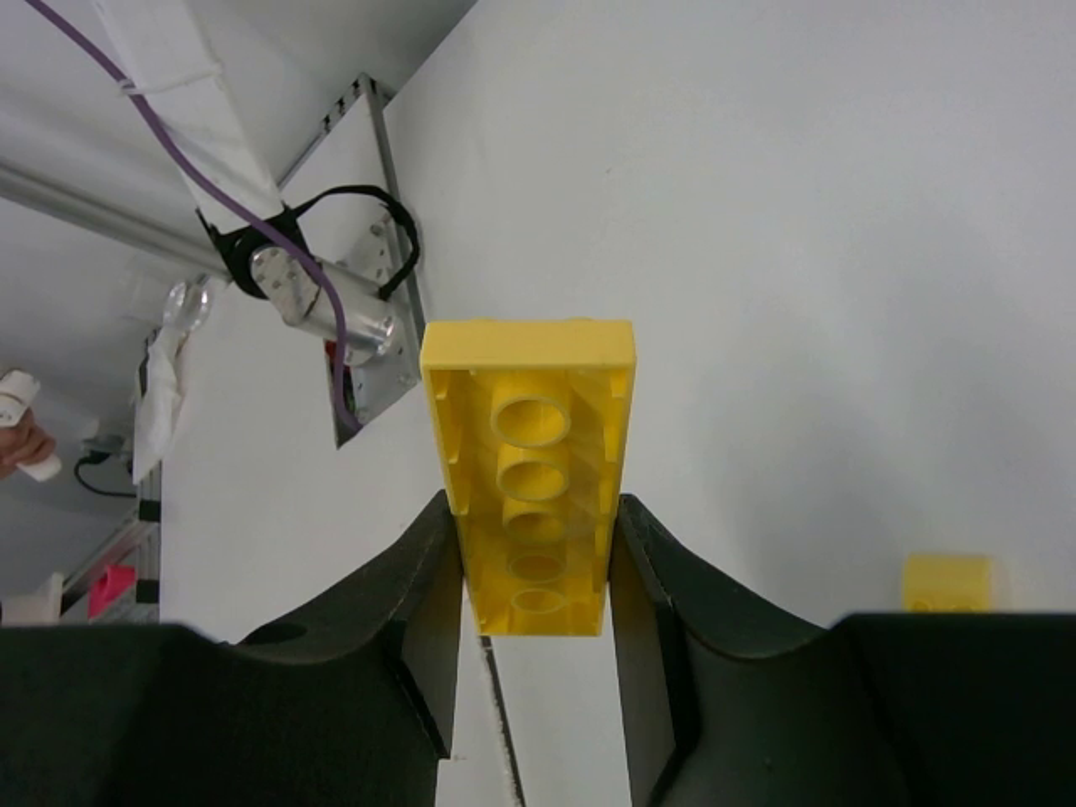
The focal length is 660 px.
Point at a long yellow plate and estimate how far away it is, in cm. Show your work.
Location: (530, 479)
Edge pixels: (444, 478), (619, 478)
Size in the image = 619 - 444 = 175 px
Real size ≈ 3.0 cm
Distance = focal length * real size / size in the image = 660 * 3.0 / 175 = 11.3 cm
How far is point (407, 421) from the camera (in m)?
0.559
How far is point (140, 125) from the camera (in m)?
0.760
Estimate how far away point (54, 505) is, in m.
1.367
